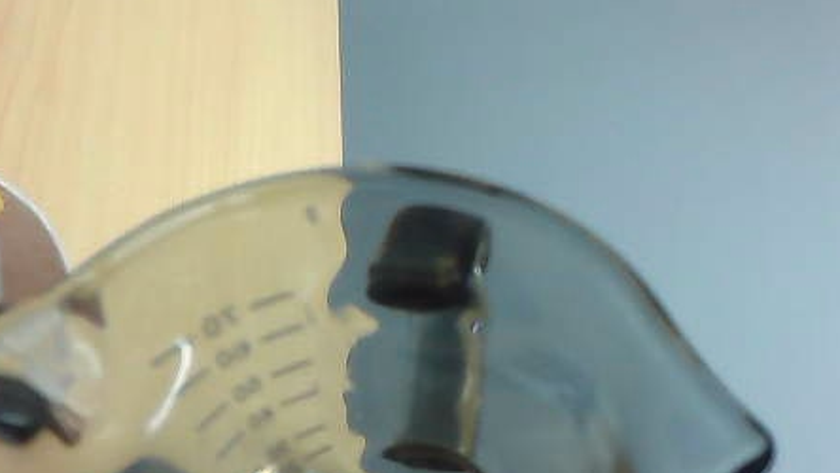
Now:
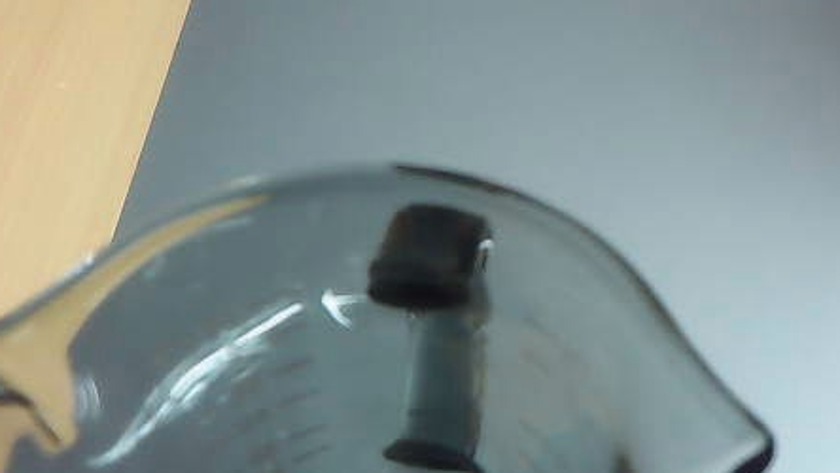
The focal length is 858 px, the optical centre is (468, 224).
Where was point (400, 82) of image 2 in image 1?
[558, 52]
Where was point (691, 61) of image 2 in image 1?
out of view
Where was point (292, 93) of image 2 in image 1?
[463, 102]
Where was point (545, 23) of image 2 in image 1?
out of view
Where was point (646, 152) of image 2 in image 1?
[838, 22]
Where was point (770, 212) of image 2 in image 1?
out of view
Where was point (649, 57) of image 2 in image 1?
out of view
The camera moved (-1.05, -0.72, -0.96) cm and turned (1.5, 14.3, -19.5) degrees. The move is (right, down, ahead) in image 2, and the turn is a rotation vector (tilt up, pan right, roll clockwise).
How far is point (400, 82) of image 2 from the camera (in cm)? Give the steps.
Same point in image 1: (558, 52)
Lens distortion: small
With the camera's turn undone = (558, 52) rotated by (-1.5, -14.3, 19.5) degrees = (395, 79)
Shift in x = 395 − 400 = -5 px, too small to triangulate
Depth ≈ 205.2 cm
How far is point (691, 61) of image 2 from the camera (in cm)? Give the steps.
Same point in image 1: out of view, so can't triangulate
Depth ≈ 211.2 cm
